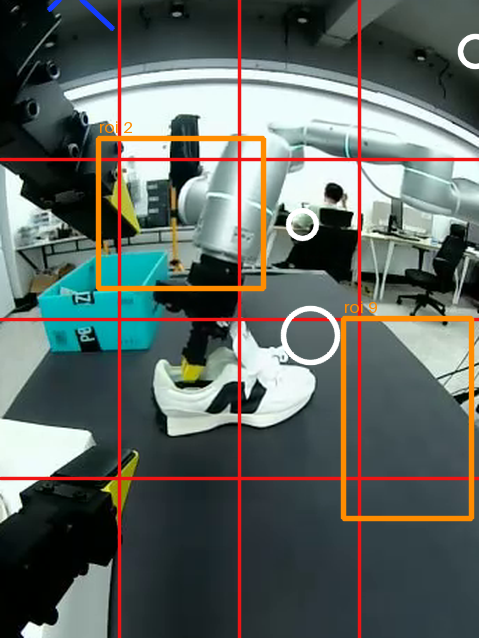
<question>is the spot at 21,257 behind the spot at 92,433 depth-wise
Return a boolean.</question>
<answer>True</answer>
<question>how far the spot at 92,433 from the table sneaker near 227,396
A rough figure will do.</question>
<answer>Approx. 25 cm</answer>
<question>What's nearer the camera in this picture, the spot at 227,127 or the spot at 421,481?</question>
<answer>The spot at 421,481</answer>
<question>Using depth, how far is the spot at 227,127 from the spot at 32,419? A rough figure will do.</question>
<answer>Approx. 347 cm</answer>
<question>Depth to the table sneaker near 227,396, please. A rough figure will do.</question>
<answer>Approx. 44 cm</answer>
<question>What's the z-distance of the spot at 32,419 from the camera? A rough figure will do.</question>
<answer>Approx. 45 cm</answer>
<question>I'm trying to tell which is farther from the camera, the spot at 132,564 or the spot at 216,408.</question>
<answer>The spot at 216,408</answer>
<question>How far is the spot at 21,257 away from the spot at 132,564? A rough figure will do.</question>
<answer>Approx. 378 cm</answer>
